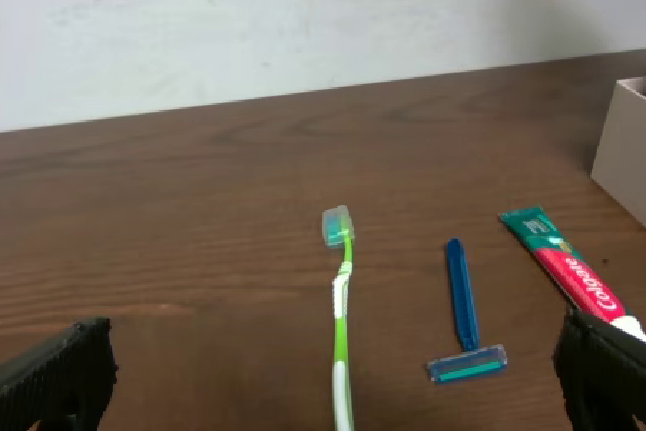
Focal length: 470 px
The toothpaste tube at x=590, y=295 stays put; if you carried the green toothbrush at x=337, y=218 there, would you move it right or left across the image?
=> right
Quick one: in the image, is the green toothbrush at x=337, y=218 down or up from the toothpaste tube at x=590, y=295?
=> up
